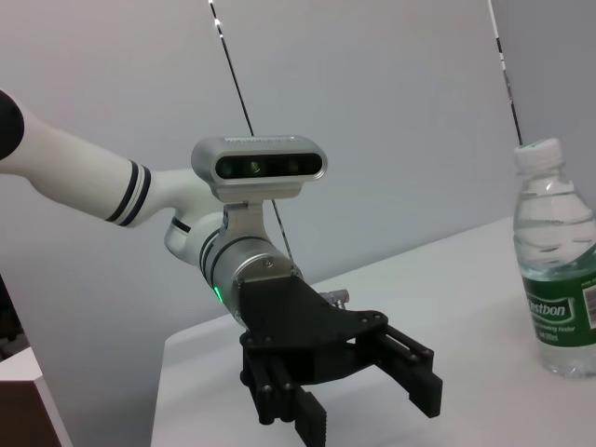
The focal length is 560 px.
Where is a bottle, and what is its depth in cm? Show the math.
Position in the image: (559, 270)
Edge pixels: (554, 139), (554, 372)
Span in the image = 372 - 139 = 233 px
Actual span ~ 18.0 cm
Distance = focal length * actual span / span in the image = 560 * 18.0 / 233 = 43.3 cm
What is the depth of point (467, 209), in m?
0.918
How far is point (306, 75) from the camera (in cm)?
84.2
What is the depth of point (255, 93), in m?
0.836
